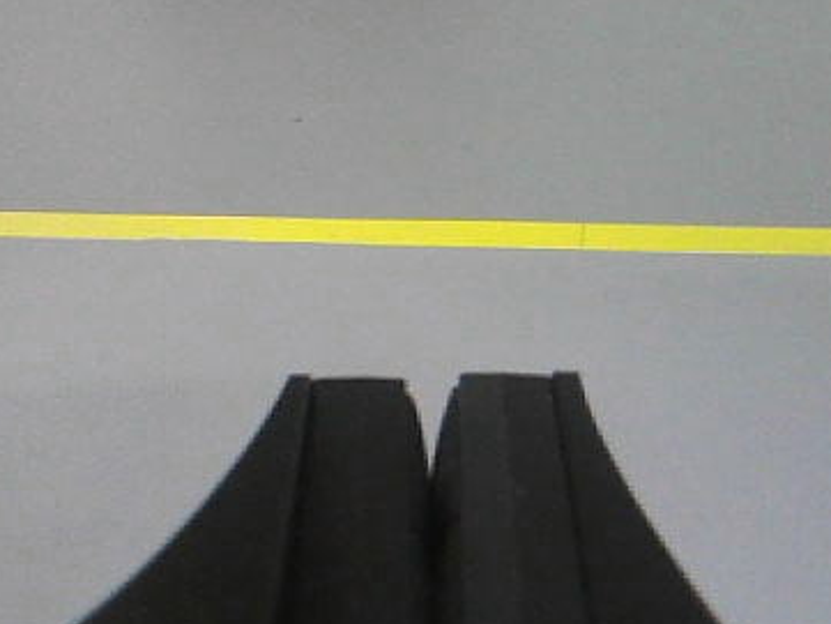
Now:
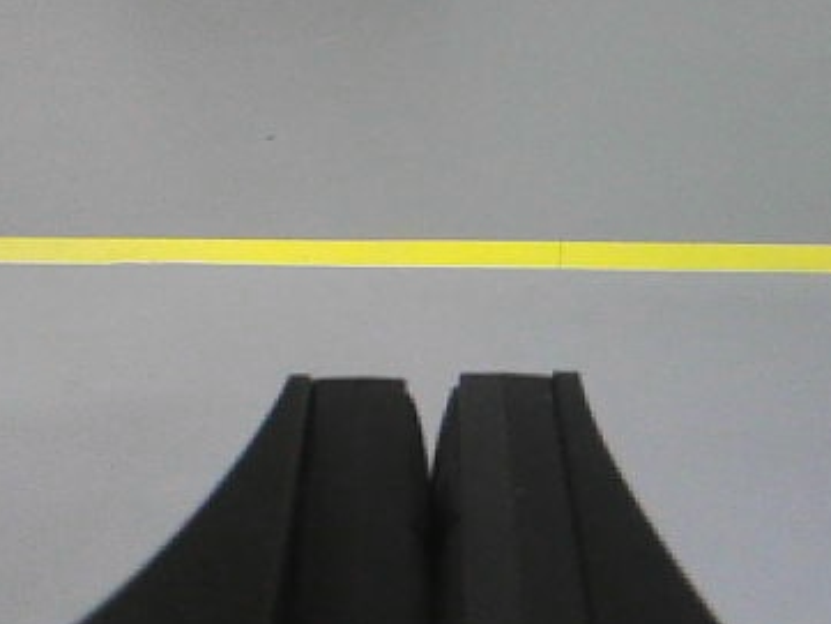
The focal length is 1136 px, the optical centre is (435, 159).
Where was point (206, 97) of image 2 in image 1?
[233, 81]
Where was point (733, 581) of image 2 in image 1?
[743, 551]
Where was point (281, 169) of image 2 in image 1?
[307, 151]
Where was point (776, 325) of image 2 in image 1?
[791, 307]
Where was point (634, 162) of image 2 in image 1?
[653, 148]
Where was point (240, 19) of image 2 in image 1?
[267, 6]
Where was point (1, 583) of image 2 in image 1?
[34, 542]
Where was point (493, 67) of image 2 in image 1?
[516, 55]
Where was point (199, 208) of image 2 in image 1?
[226, 188]
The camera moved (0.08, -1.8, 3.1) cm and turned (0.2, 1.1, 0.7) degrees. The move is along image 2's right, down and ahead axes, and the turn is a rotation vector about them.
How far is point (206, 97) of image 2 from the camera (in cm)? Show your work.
Match in image 1: (233, 81)
Lens distortion: small
Without the rotation = (233, 81) rotated by (-0.2, -1.1, -0.7) degrees = (210, 87)
Shift in y = 87 - 97 = -10 px
Pixels from centre = 87 - 159 = -72 px
Depth = (focal length × move down - pixels from centre × move ahead) / shift = (1136 × (-1.8) - (-72) × 3.1) / (-10) = (-2044.8 - (-223.2)) / (-10) = -1821.6 / (-10) = 182.2 cm
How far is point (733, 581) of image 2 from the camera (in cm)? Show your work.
Match in image 1: (743, 551)
Lens distortion: small
Without the rotation = (743, 551) rotated by (-0.2, -1.1, -0.7) degrees = (725, 550)
Shift in y = 550 - 581 = -31 px
Pixels from centre = 550 - 159 = 391 px
Depth = (focal length × move down - pixels from centre × move ahead) / shift = (1136 × (-1.8) - 391 × 3.1) / (-31) = (-2044.8 - 1212.1) / (-31) = -3256.9 / (-31) = 105.1 cm
